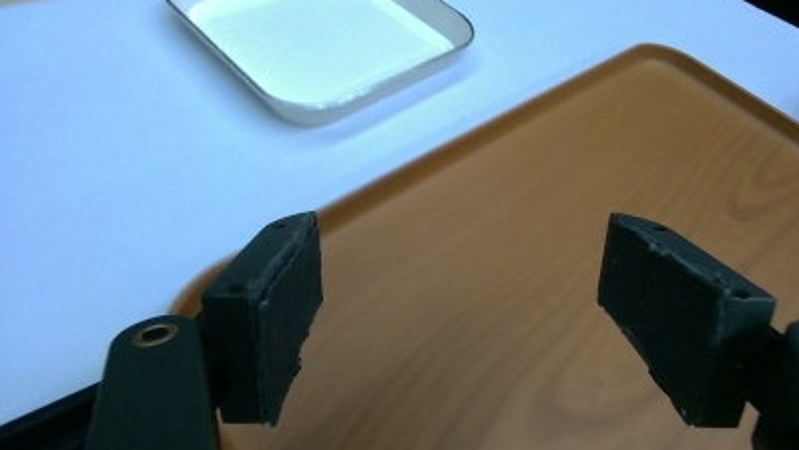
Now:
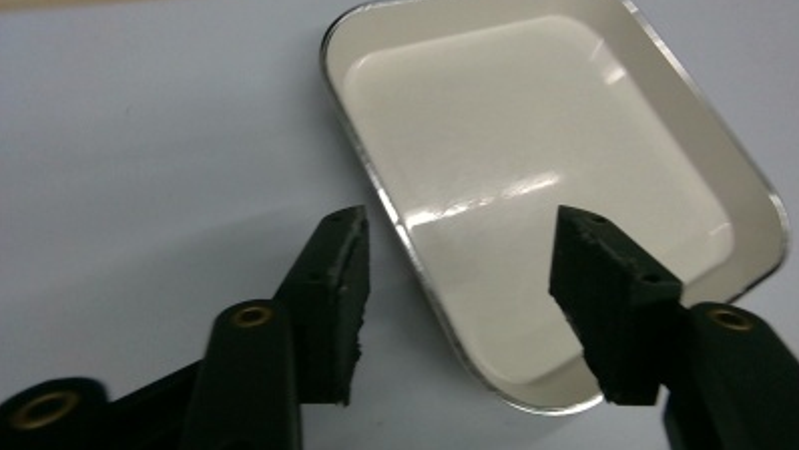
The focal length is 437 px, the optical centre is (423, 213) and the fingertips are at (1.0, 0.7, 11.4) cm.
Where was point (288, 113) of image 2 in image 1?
[156, 32]
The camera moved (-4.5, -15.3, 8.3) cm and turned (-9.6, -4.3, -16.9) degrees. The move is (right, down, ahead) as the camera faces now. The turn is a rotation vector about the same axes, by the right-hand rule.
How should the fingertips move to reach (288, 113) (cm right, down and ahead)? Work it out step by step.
Match in image 1: (156, 32)
Lens distortion: small
Corrected for the turn = (156, 32) rotated by (9.6, 4.3, 16.9) degrees = (252, -123)
Parallax in y = -123 - 113 = -236 px
Pixels from centre = -123 - 213 = -336 px
Depth = (focal length * move down - pixels from centre * move ahead) / parallax = (437 * (-15.3) - (-336) * 8.3) / (-236) = (-6686.1 - (-2788.8)) / (-236) = -3897.3 / (-236) = 16.5 cm
Right of the camera = (x - centre x) * depth / focal length = (288 - 423) * 16.5 / 437 = -5.1 cm
Down from the camera = (y - centre y) * depth / focal length = (113 - 213) * 16.5 / 437 = -3.8 cm
From the fingertips = (right, down, depth) - fingertips = (-5.1, -3.8, 16.5) - (1.0, 0.7, 11.4) = (-6.1, -4.5, 5.1) cm
Between the fingers? no
